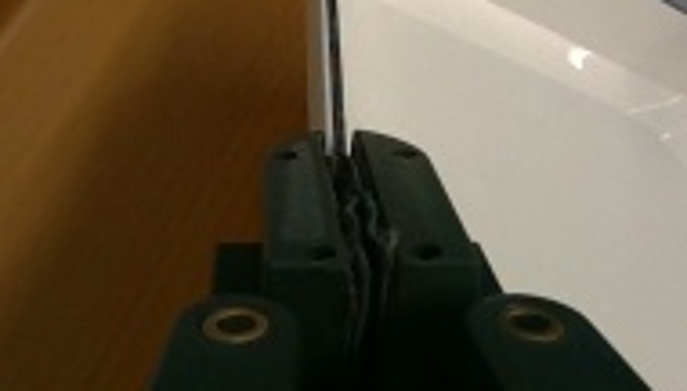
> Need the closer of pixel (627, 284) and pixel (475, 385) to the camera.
Pixel (475, 385) is in front.
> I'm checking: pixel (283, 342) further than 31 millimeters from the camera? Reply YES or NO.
YES
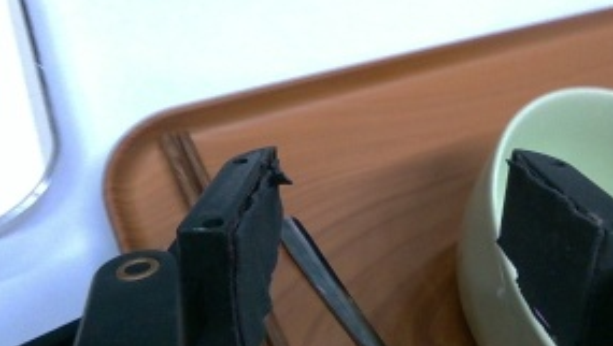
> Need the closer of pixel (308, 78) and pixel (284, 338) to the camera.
Pixel (284, 338) is in front.
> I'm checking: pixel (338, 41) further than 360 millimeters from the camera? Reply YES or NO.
NO
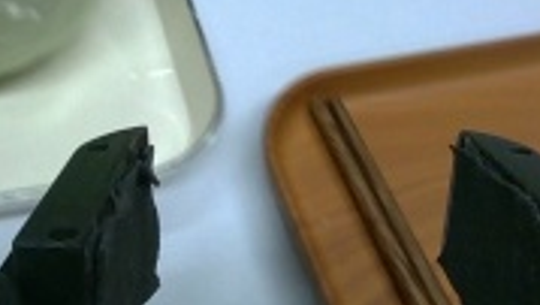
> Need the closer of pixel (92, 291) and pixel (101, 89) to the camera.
Pixel (92, 291) is in front.
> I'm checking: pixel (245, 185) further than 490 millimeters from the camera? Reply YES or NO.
NO
